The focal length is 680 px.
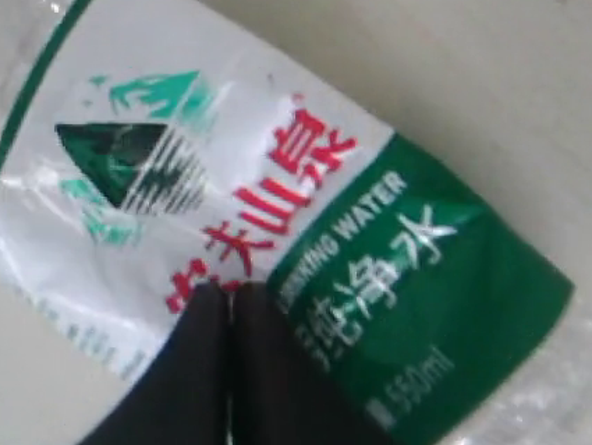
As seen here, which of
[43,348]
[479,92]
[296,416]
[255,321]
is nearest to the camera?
[296,416]

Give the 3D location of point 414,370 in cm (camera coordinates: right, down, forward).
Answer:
(1.8, 2.2, 10.8)

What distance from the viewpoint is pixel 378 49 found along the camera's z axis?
129mm

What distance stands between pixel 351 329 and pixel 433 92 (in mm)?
48

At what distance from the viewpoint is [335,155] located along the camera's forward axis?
11.2 centimetres

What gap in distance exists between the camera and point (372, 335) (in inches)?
4.28

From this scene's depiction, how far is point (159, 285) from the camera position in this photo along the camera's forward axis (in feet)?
0.386

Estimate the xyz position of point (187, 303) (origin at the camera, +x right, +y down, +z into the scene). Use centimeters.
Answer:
(-1.7, 1.3, 10.8)

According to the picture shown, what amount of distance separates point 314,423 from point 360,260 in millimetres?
35

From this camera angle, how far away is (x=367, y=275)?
109mm

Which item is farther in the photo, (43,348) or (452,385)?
(43,348)

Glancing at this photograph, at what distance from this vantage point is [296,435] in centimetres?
7.6

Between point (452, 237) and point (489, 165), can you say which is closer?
point (452, 237)

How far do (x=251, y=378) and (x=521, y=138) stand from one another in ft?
0.229

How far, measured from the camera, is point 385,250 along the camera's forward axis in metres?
0.108

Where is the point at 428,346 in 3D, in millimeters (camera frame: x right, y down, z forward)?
(20, 18, 108)

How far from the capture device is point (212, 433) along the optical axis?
76 mm

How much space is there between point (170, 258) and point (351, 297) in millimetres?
31

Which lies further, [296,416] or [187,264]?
[187,264]

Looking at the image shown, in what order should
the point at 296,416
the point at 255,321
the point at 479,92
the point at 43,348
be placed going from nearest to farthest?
the point at 296,416 → the point at 255,321 → the point at 479,92 → the point at 43,348

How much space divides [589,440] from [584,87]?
76mm

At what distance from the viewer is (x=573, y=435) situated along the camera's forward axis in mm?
155
